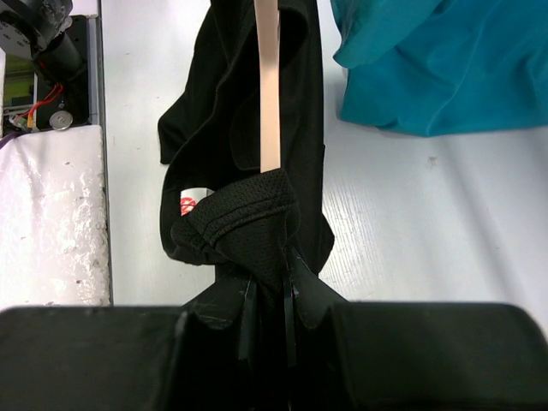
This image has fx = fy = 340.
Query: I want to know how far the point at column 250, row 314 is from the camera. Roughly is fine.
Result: 0.09 m
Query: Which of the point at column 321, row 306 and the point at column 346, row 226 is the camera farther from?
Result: the point at column 346, row 226
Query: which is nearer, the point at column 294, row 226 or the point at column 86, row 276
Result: the point at column 294, row 226
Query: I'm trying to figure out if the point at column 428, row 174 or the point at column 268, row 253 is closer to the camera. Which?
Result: the point at column 268, row 253
